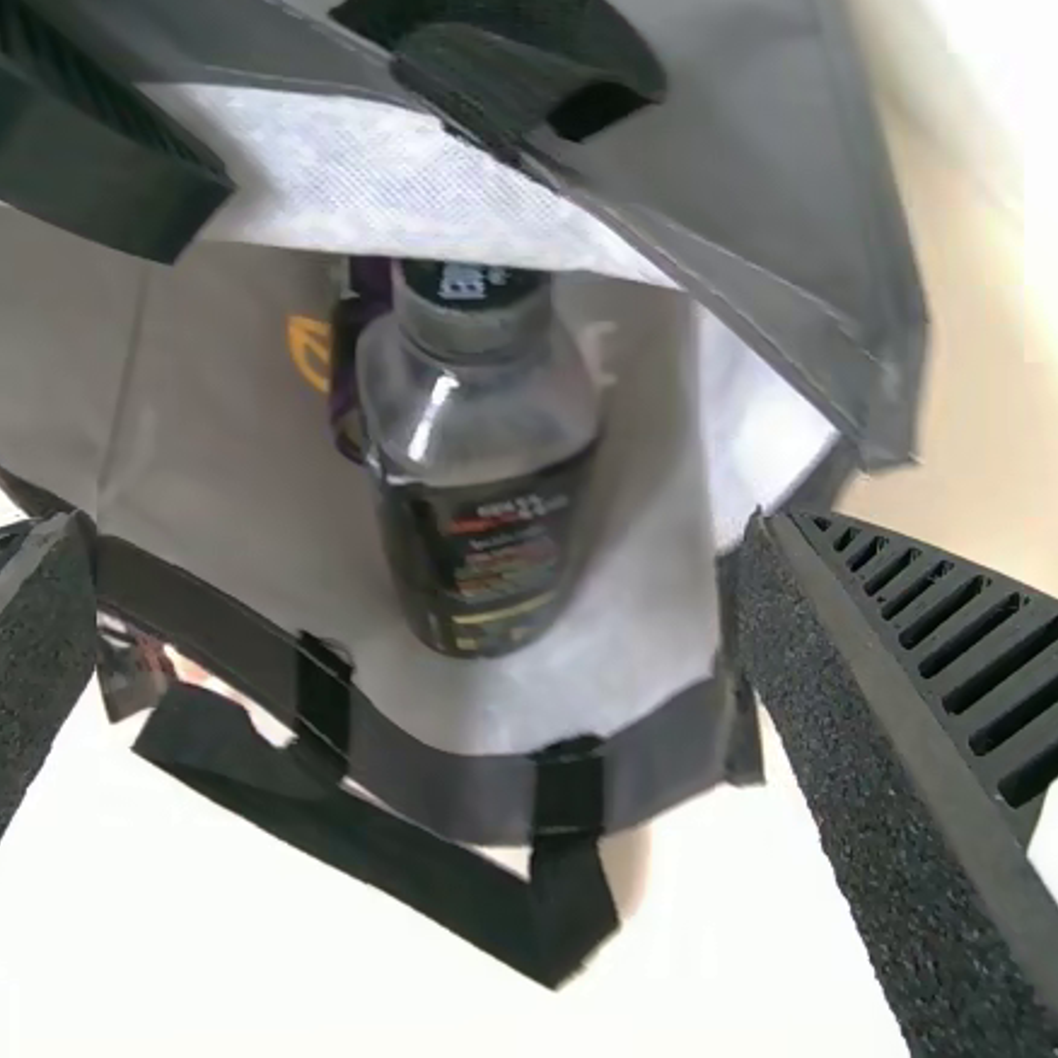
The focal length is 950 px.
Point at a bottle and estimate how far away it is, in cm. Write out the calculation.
Pixel: (479, 404)
Edges: (365, 460), (590, 460)
Size in pixels = 590 - 365 = 225 px
True size ≈ 6.5 cm
Depth = focal length × true size / size in pixels = 950 × 6.5 / 225 = 27.4 cm
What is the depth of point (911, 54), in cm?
42.6
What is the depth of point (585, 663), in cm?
35.1
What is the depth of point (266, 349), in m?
0.337
